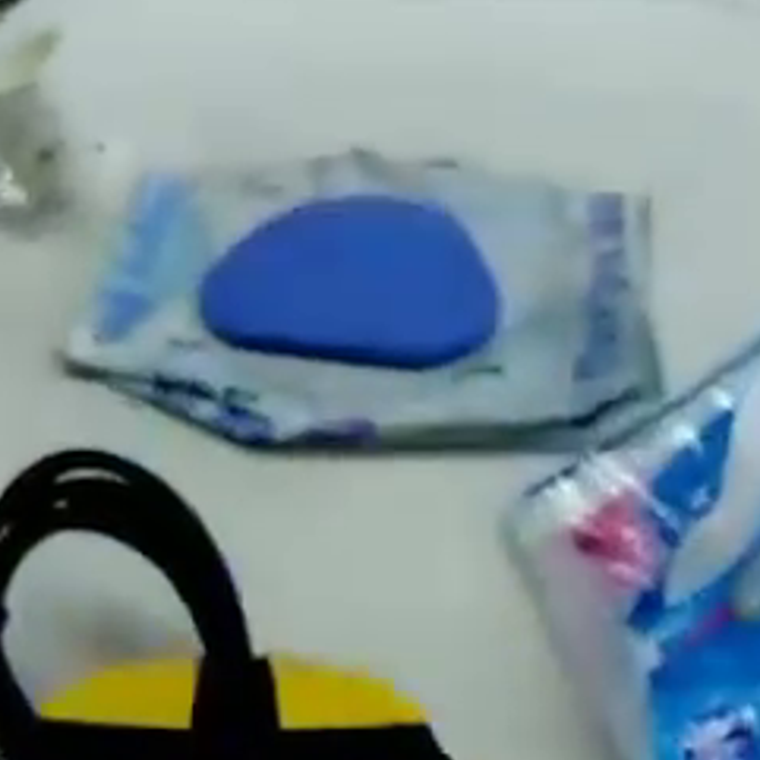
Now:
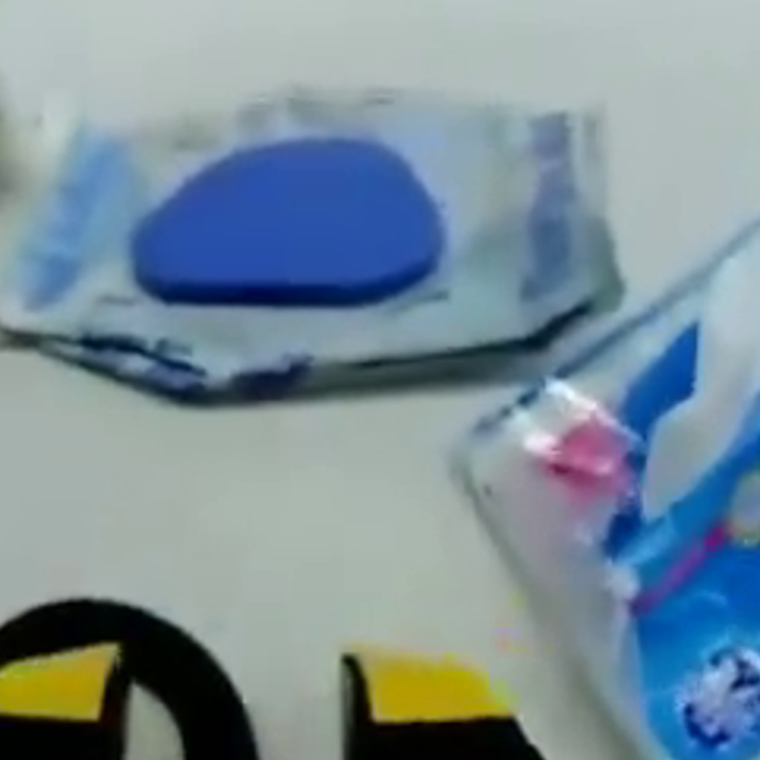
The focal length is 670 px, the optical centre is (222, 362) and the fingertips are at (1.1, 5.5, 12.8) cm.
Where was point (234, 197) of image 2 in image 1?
[303, 250]
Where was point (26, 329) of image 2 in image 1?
[96, 364]
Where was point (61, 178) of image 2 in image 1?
[129, 214]
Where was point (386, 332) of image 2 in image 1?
[445, 401]
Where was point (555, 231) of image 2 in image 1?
[606, 314]
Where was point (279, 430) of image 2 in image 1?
[342, 484]
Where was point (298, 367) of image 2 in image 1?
[361, 430]
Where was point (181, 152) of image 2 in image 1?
[249, 199]
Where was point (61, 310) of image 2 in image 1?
[130, 348]
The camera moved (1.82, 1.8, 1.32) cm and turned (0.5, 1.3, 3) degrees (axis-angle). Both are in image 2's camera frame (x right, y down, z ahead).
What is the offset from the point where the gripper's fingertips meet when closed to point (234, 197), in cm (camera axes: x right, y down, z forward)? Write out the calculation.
Same point in image 1: (303, 250)
Lens distortion: small
With the camera's turn undone = (303, 250) rotated by (-0.5, -1.3, -3) degrees = (282, 253)
Disparity in y = 253 - 197 = 56 px
Pixels from centre = 253 - 362 = -109 px
Depth = (focal length * move down - pixels from centre * move ahead) / disparity = (670 * 1.8 - (-109) * 1.32) / 56 = (1206 - (-143.88)) / 56 = 1349.88 / 56 = 24.1 cm
Right of the camera: about 0.4 cm
Down from the camera: about -6.1 cm
Offset = (right, down, depth) - fingertips = (0.4, -6.1, 24.1) - (1.1, 5.5, 12.8) = (-0.7, -11.6, 11.3) cm
Between the fingers? no
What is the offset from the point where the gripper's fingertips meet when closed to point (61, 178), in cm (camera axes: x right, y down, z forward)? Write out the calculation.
Same point in image 1: (129, 214)
Lens distortion: too large to triangulate
Depth by eye: about 28.3 cm
Right of the camera: about -7.2 cm
Down from the camera: about -8.2 cm
Offset = (right, down, depth) - fingertips = (-7.2, -8.2, 28.3) - (1.1, 5.5, 12.8) = (-8.3, -13.7, 15.5) cm
Between the fingers? no
